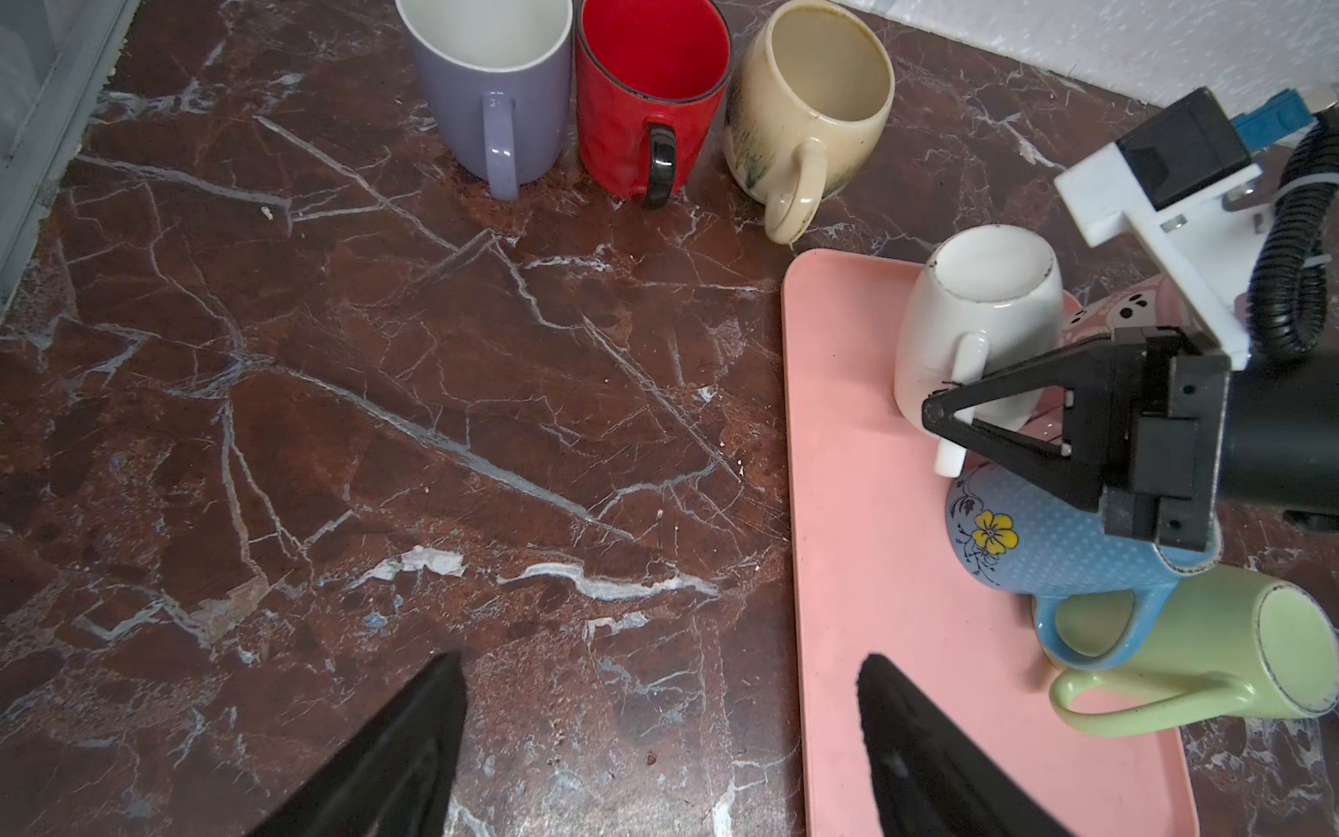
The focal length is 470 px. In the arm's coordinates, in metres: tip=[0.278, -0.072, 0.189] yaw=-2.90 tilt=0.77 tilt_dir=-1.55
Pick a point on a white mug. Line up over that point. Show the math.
White mug: pixel (978, 311)
Spot straight below the gripper: (592, 608)
Gap right in the image ~ 0.175 m
Gap up in the image ~ 0.134 m
Image right, in the arm's axes = (cos(yaw), sin(yaw)) = (cos(-2.90), sin(-2.90)) = (-0.971, -0.239)
Image up, in the arm's axes = (-sin(yaw), cos(yaw)) = (0.239, -0.971)
Move = gap right * image right + gap up * image up = 0.175 * (-0.971, -0.239) + 0.134 * (0.239, -0.971) = (-0.138, -0.172) m
Goal = tip + move = (0.278, -0.072) + (-0.138, -0.172) = (0.140, -0.244) m
Distance to move = sqrt((-0.138)**2 + (-0.172)**2) = 0.221 m
Already lined up (within 0.02 m)? 0.221 >= 0.02, so no
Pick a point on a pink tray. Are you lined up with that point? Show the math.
Pink tray: pixel (862, 579)
Spot straight below the gripper: (592, 608)
Gap right in the image ~ 0.169 m
Gap up in the image ~ 0.013 m
Image right, in the arm's axes = (cos(yaw), sin(yaw)) = (cos(-2.90), sin(-2.90)) = (-0.971, -0.239)
Image up, in the arm's axes = (-sin(yaw), cos(yaw)) = (0.239, -0.971)
Move = gap right * image right + gap up * image up = 0.169 * (-0.971, -0.239) + 0.013 * (0.239, -0.971) = (-0.161, -0.053) m
Goal = tip + move = (0.278, -0.072) + (-0.161, -0.053) = (0.117, -0.125) m
Distance to move = sqrt((-0.161)**2 + (-0.053)**2) = 0.169 m
Lined up (within 0.02 m)? 0.169 >= 0.02, so no
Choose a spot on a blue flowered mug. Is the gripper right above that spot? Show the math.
Blue flowered mug: pixel (1050, 543)
Spot straight below the gripper: (592, 608)
Gap right in the image ~ 0.249 m
Gap up in the image ~ 0.032 m
Image right, in the arm's axes = (cos(yaw), sin(yaw)) = (cos(-2.90), sin(-2.90)) = (-0.971, -0.239)
Image up, in the arm's axes = (-sin(yaw), cos(yaw)) = (0.239, -0.971)
Move = gap right * image right + gap up * image up = 0.249 * (-0.971, -0.239) + 0.032 * (0.239, -0.971) = (-0.234, -0.091) m
Goal = tip + move = (0.278, -0.072) + (-0.234, -0.091) = (0.044, -0.163) m
Distance to move = sqrt((-0.234)**2 + (-0.091)**2) = 0.251 m
Lined up (within 0.02 m)? 0.251 >= 0.02, so no
